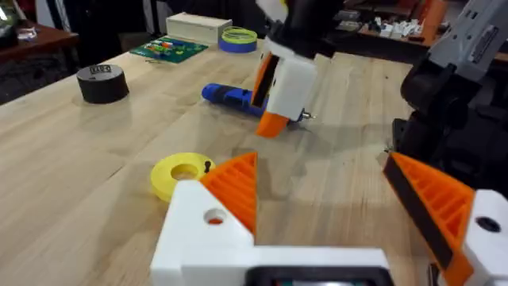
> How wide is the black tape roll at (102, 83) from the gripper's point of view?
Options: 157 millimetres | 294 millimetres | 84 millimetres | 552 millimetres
84 millimetres
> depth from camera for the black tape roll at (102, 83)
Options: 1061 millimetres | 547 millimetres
547 millimetres
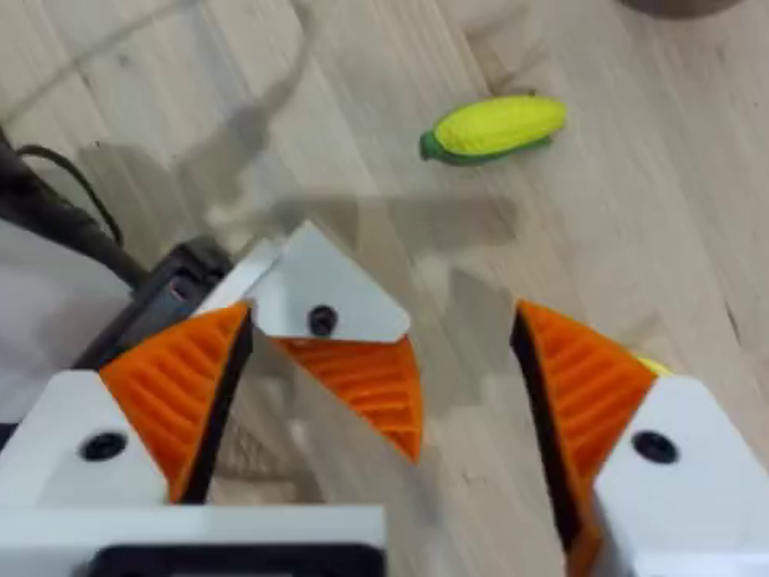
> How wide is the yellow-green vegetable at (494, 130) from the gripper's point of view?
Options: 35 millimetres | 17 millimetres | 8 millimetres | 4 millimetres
35 millimetres
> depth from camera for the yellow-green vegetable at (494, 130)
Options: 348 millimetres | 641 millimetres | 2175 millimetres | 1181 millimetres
348 millimetres
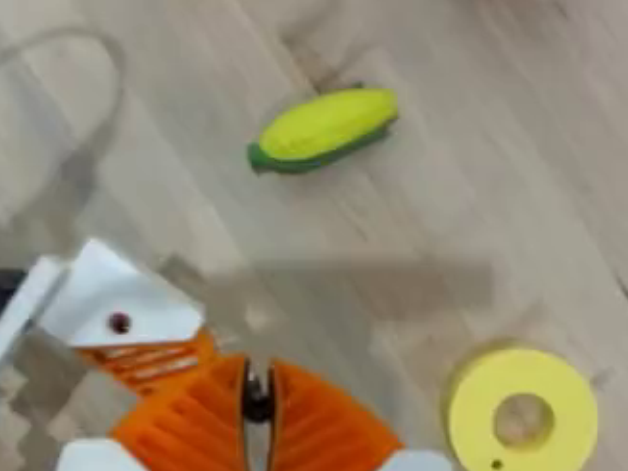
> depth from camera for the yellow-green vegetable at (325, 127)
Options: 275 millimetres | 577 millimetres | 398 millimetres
398 millimetres
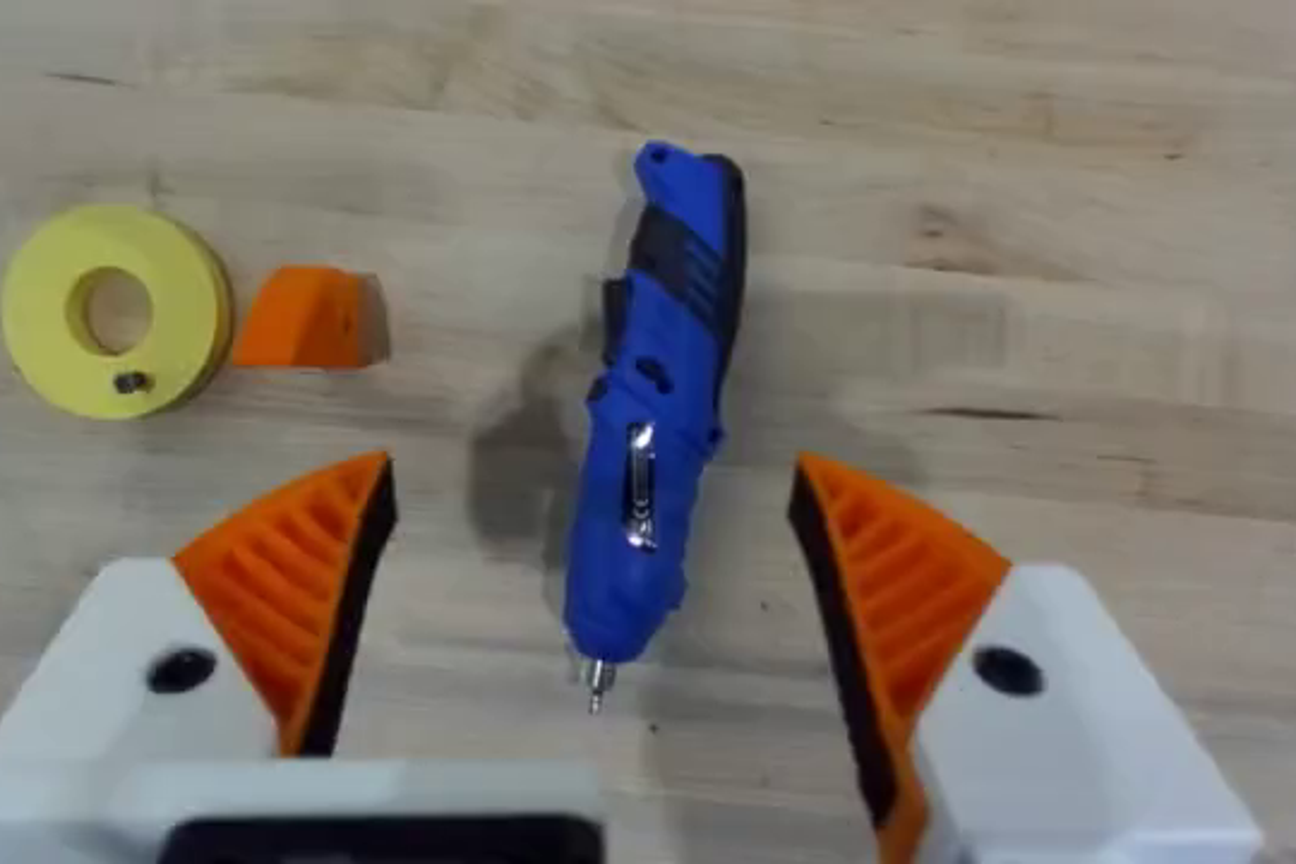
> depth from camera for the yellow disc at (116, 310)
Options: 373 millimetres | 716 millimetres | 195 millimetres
373 millimetres
